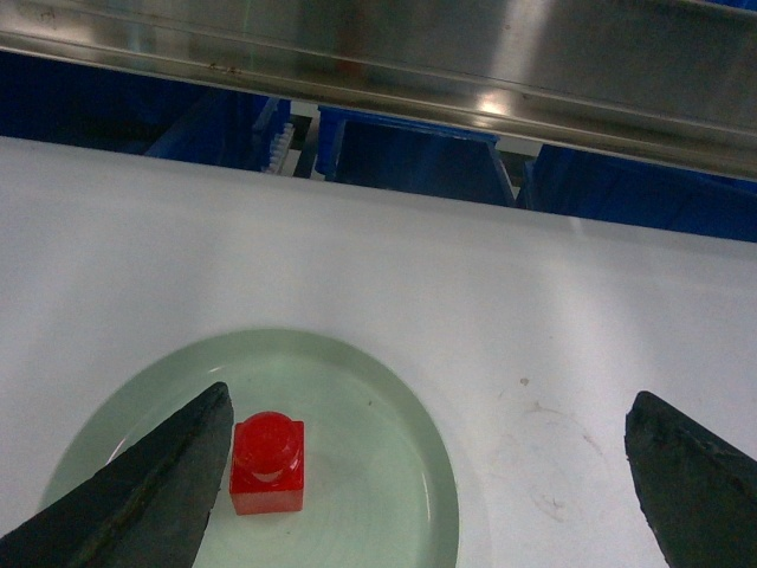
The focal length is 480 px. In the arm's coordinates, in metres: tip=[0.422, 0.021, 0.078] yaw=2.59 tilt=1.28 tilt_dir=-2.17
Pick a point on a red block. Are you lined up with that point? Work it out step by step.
Red block: pixel (266, 463)
Spot straight below the gripper: below the picture
Offset right in the picture ≈ -0.043 m
Offset up in the picture ≈ 0.029 m
Picture right, in the arm's axes = (cos(yaw), sin(yaw)) = (cos(2.59), sin(2.59)) = (-0.852, 0.524)
Picture up, in the arm's axes = (-sin(yaw), cos(yaw)) = (-0.524, -0.852)
Move = offset right · picture right + offset up · picture up = -0.043 · (-0.852, 0.524) + 0.029 · (-0.524, -0.852) = (0.021, -0.047) m
New position = tip + move = (0.422, 0.021) + (0.021, -0.047) = (0.443, -0.026) m
Distance to move = √(0.021² + (-0.047)²) = 0.051 m
Lined up (within 0.02 m)? 0.051 ≥ 0.02, so no
